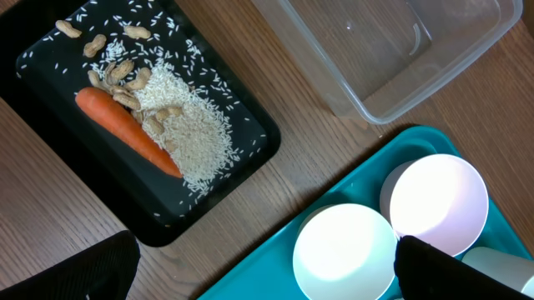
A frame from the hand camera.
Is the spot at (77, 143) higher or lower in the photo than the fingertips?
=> higher
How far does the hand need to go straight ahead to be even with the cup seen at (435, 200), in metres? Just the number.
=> 0.202
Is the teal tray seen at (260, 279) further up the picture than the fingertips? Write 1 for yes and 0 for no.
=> 0
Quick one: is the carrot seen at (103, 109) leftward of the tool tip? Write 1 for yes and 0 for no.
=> 1
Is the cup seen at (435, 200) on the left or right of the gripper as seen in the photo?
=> right
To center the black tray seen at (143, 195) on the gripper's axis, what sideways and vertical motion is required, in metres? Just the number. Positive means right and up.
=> (-0.143, -0.111)
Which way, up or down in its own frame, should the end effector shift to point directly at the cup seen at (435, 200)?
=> down
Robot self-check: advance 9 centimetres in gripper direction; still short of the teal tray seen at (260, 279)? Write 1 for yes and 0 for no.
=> 1
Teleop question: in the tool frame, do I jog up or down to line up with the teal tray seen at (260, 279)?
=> down
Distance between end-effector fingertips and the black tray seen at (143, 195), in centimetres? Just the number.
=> 25.9
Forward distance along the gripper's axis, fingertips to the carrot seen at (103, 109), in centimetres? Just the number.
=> 19.7
